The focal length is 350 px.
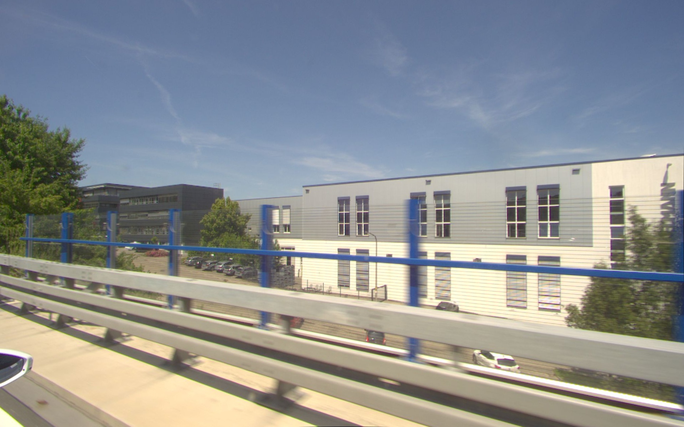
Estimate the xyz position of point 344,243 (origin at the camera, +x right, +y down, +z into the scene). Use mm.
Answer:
(247, 3210, 49358)

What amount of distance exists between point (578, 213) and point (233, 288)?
39901 millimetres

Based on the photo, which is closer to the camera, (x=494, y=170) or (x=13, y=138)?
(x=13, y=138)

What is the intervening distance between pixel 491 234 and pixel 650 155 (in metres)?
15.5

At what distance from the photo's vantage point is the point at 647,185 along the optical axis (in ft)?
104

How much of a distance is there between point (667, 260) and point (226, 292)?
133 feet

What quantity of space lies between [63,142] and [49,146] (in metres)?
1.68

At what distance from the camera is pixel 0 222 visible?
16.7m

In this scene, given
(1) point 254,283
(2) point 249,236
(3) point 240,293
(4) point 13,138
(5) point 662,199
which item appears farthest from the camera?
(2) point 249,236

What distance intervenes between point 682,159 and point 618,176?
4.57m

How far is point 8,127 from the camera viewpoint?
20538mm

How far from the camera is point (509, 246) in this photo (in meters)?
37.7

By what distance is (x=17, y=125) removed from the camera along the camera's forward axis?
834 inches

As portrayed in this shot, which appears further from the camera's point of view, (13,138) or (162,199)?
(162,199)

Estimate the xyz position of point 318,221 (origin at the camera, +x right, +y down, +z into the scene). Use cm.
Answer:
(-358, 18, 5189)

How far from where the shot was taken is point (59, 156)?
2279 cm

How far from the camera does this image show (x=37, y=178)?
20041mm

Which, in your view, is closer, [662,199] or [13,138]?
[13,138]

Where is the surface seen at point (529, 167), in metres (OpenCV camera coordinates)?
(19.73, -5.38, 36.97)

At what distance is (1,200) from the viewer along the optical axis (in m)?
19.9

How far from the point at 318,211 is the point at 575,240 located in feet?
105

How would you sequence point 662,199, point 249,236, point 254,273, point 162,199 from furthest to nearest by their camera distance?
point 162,199 → point 249,236 → point 254,273 → point 662,199

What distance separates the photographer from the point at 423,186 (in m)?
43.2
